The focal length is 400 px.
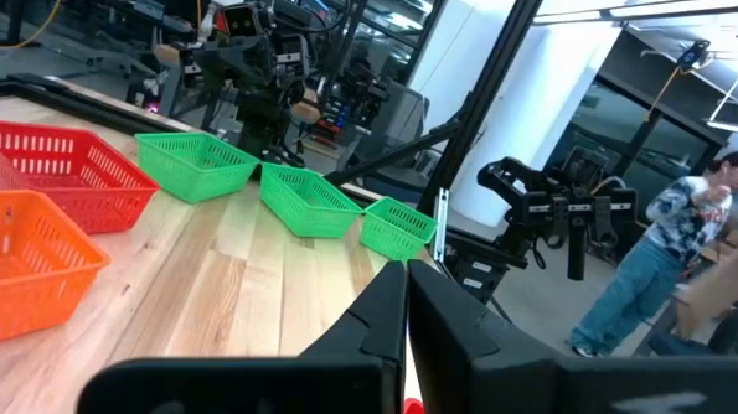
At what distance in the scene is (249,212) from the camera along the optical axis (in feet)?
1.962

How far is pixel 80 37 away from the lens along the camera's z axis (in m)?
3.970

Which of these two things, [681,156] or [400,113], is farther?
[681,156]

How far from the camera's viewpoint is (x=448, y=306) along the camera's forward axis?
0.076 metres

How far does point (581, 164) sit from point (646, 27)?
13.678 ft

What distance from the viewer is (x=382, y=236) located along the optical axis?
0.660 metres

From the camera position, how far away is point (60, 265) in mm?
300

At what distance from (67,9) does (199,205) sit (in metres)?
4.704

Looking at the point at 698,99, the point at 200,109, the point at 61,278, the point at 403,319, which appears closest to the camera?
the point at 403,319

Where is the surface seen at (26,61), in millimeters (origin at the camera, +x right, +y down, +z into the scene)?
(-3085, -1313, 3572)

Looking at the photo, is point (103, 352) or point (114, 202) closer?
point (103, 352)

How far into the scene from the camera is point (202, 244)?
18.31 inches

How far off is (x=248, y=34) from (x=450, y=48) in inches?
164.00

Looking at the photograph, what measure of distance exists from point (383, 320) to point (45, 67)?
190.11 inches

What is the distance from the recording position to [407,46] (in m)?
4.274

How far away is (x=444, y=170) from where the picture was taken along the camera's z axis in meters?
0.814

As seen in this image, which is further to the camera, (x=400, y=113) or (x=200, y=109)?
(x=200, y=109)

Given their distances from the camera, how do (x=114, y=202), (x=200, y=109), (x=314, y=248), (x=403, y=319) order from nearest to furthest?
1. (x=403, y=319)
2. (x=114, y=202)
3. (x=314, y=248)
4. (x=200, y=109)

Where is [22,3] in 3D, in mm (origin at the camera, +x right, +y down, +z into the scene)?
(-3293, -1941, 3782)

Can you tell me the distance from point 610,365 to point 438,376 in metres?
0.043

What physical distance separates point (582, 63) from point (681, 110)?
110.3 cm

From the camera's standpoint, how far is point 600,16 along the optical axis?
3.812 m

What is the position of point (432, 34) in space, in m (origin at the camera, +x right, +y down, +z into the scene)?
(0.673, -1.844, 4.281)
